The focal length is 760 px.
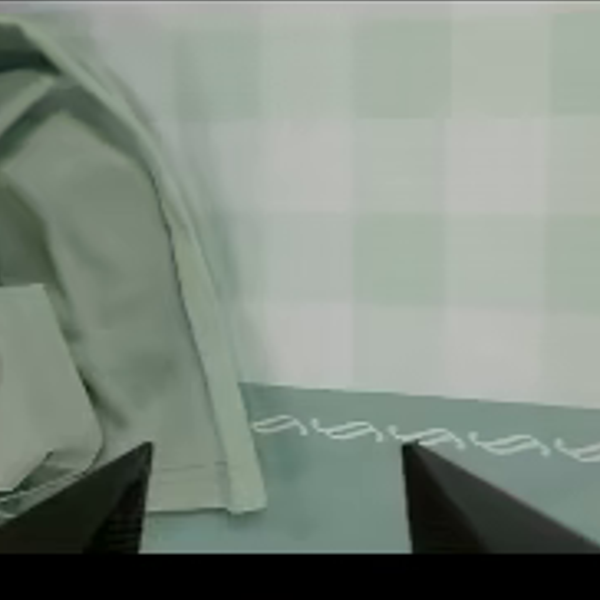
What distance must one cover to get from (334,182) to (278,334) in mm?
75

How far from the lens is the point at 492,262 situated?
0.331 metres

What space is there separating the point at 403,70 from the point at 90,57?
0.145 meters

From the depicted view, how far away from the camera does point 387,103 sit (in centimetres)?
32.9

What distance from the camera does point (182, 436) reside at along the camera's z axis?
0.371m

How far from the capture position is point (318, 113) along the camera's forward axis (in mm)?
335

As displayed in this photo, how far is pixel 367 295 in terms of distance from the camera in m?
0.344

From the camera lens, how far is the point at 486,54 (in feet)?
1.043

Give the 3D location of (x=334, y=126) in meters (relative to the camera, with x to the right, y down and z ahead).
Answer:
(0.015, -0.076, 0.335)

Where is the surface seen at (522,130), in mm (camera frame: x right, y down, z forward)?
(92, -70, 320)

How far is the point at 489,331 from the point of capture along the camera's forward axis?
1.101ft

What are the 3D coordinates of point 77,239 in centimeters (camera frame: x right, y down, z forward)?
(-10.9, -3.0, 36.8)

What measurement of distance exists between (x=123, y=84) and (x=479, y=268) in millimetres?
183

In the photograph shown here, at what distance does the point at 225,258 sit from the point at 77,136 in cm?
9.2

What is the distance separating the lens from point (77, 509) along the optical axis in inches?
5.78

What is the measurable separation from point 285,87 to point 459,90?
0.075 m

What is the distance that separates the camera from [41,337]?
14.57 inches

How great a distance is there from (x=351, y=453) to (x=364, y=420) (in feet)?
0.058
